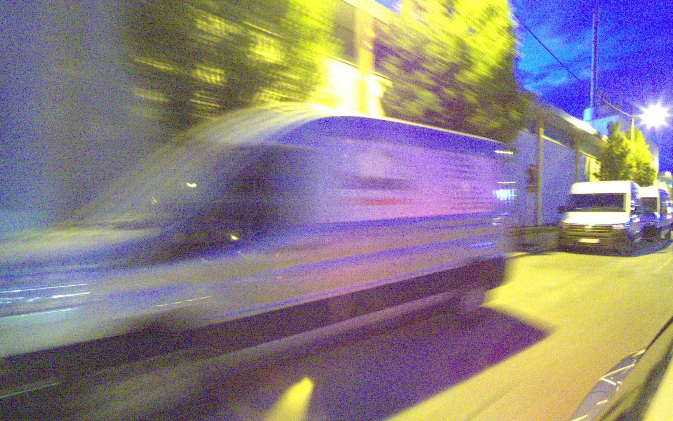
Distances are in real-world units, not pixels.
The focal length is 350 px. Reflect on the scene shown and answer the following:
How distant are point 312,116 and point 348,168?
56 centimetres

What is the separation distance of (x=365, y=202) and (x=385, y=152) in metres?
0.56

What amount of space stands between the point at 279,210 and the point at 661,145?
78.0m

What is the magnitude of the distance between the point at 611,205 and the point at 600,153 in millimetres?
22259

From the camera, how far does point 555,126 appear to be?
25124 mm

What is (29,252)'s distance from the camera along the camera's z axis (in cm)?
207

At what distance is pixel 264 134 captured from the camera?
2774 millimetres

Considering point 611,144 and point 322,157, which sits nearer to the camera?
point 322,157

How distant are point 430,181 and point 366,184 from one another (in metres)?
0.96

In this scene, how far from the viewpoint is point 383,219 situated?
342cm

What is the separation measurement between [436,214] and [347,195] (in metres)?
1.28

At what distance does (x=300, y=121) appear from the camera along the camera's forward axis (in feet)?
9.59

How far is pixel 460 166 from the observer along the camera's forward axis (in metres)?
4.28

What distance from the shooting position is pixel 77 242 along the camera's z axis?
6.74ft

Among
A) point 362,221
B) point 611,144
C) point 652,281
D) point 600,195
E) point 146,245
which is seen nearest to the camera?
point 146,245

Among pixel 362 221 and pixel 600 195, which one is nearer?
pixel 362 221

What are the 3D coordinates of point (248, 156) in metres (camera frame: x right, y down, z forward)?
(-0.64, -0.37, 2.67)

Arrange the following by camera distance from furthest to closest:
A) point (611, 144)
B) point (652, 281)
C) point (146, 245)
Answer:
point (611, 144)
point (652, 281)
point (146, 245)

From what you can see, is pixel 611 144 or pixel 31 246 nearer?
pixel 31 246

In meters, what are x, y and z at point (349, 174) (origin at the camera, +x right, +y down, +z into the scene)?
(0.17, -0.29, 3.23)

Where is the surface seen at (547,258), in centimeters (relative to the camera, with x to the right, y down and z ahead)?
(643, 150, 1037)

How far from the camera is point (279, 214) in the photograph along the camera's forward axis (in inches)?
109

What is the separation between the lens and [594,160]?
3134cm
